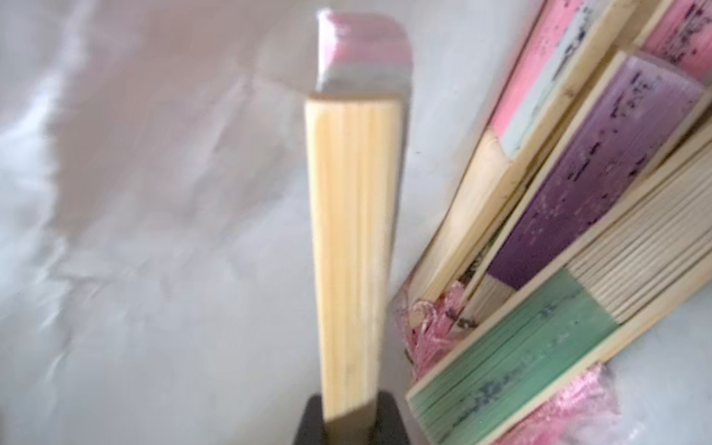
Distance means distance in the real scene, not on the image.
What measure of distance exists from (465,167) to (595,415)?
0.386ft

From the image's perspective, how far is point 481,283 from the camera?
25.4cm

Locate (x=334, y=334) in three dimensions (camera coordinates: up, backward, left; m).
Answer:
(-0.015, -0.075, 0.003)

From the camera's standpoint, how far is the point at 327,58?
0.192 ft

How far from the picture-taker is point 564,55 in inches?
7.30

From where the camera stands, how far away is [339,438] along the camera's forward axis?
8.7cm

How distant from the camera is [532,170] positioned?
221 millimetres

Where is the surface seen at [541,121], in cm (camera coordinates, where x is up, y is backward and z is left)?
(4.2, -20.2, -8.1)

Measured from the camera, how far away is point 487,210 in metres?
0.238

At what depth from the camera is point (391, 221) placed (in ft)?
0.209

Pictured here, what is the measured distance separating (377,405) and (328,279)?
1.35 inches

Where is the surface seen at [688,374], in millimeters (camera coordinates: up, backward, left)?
(-52, -184, -124)

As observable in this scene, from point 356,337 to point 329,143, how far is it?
3.3cm

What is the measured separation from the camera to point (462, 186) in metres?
0.250

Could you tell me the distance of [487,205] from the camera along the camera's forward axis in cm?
23.8

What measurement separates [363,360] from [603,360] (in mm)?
174
